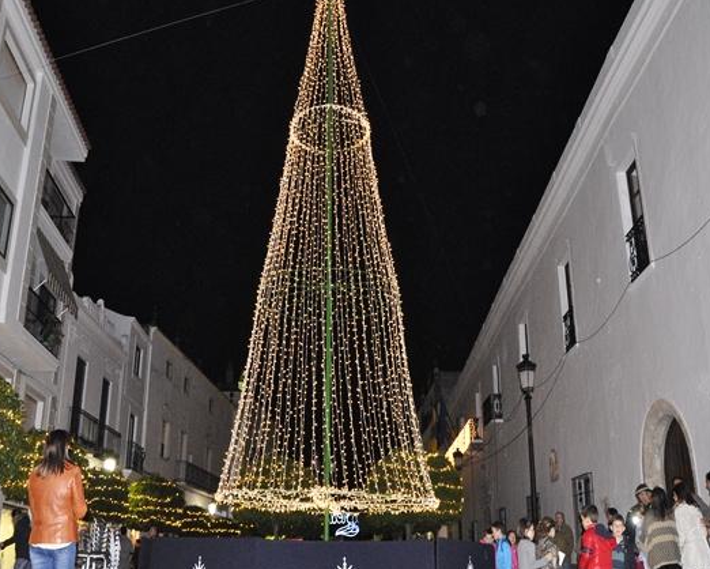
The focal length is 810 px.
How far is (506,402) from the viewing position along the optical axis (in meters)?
25.0

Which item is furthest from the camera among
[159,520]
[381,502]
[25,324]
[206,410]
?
[206,410]

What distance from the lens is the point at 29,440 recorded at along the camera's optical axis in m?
12.9

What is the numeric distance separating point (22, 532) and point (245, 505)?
13.4ft

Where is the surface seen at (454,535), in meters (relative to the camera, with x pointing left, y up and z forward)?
(-4.68, -11.77, 38.41)

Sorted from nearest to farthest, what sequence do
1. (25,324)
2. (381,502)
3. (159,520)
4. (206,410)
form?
(381,502) < (25,324) < (159,520) < (206,410)

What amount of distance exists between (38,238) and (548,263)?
510 inches

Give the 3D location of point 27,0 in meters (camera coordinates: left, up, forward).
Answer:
(6.71, 5.82, 16.45)

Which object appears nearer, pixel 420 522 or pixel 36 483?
pixel 36 483

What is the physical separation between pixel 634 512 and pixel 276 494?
17.3 feet

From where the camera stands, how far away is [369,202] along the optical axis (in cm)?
1372

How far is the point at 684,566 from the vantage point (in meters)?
8.95

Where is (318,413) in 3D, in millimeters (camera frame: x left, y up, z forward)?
(1001, -3558, 22540)

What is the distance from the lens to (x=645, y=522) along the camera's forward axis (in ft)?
31.5

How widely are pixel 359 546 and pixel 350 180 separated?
797 cm

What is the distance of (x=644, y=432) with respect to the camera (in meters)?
12.9

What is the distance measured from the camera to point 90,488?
1893cm

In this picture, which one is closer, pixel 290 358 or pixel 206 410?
pixel 290 358

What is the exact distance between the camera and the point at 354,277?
47.5ft

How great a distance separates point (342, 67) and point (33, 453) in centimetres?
848

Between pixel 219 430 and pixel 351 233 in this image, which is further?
pixel 219 430

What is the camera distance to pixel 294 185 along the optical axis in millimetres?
13794

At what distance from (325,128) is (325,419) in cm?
497
